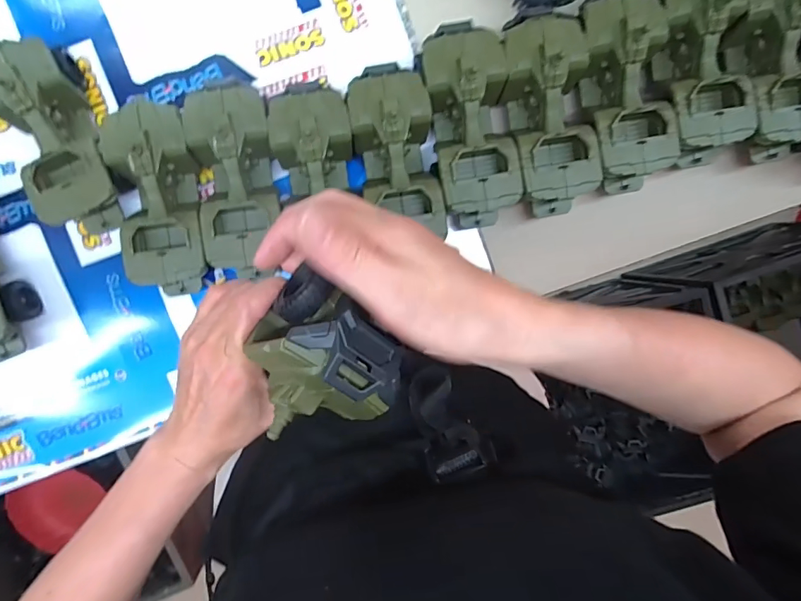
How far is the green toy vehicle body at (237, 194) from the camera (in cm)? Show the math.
Opposite edges: (219, 84), (248, 276)
Physical size ≈ 20.0 cm
Size in the image = sqrt((248 - 219)^2 + (276 - 84)^2) = 194 px
Focal length ≈ 470 px
Distance from the camera = focal length * physical size / size in the image = 470 * 20.0 / 194 = 48.5 cm
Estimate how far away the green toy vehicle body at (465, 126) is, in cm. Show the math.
Opposite edges: (456, 24), (489, 225)
Physical size ≈ 21.0 cm
Size in the image = sqrt((489 - 456)^2 + (225 - 24)^2) = 204 px
Distance from the camera = focal length * physical size / size in the image = 470 * 21.0 / 204 = 48.4 cm
